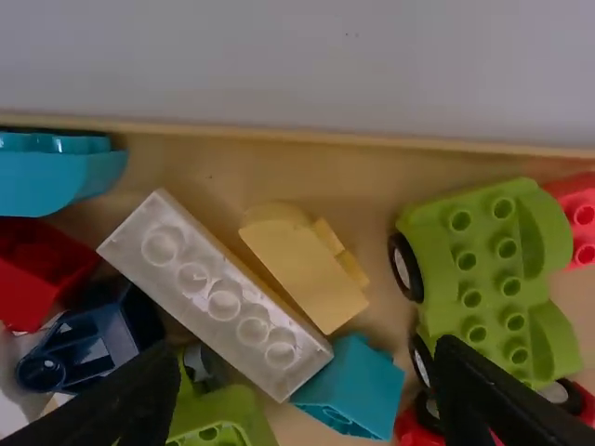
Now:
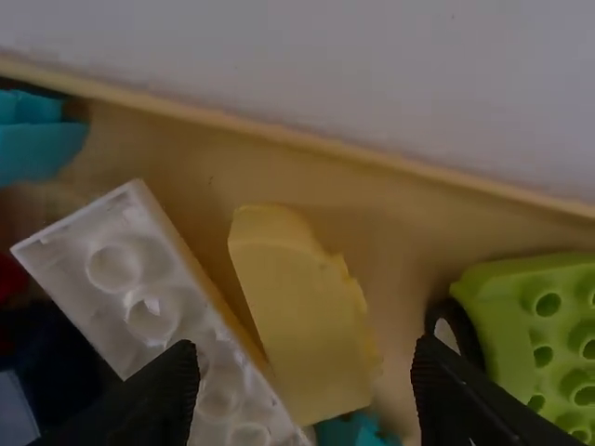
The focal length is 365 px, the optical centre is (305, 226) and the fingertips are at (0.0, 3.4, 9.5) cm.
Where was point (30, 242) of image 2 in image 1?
[106, 243]
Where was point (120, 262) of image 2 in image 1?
[162, 245]
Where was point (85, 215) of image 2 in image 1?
[133, 219]
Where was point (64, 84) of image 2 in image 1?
[107, 125]
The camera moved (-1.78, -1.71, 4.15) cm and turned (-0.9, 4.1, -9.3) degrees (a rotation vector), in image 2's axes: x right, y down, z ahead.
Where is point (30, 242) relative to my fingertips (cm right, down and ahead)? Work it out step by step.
In image 1: (106, 243)
Lens distortion: small
Corrected for the turn = (106, 243) rotated by (0.9, -4.1, 9.3) degrees = (71, 202)
Shift in x = 71 − 30 = 41 px
Pixels from centre = 71 − 305 = -234 px
Depth = (focal length × move right − pixels from centre × move ahead) ÷ shift = (365 × (-1.78) − (-234) × 4.15) ÷ 41 = (-649.7 − (-971.1)) ÷ 41 = 321.4 ÷ 41 = 7.8 cm
Right of the camera = (x − centre x) × depth ÷ focal length = (30 − 305) × 7.8 ÷ 365 = -5.9 cm
Down from the camera = (y − centre y) × depth ÷ focal length = (242 − 226) × 7.8 ÷ 365 = 0.3 cm
From the fingertips = (right, down, depth) − fingertips = (-5.9, 0.3, 7.8) − (0.0, 3.4, 9.5) = (-5.9, -3.1, -1.7) cm
Would the fingertips close on that exact spot? no
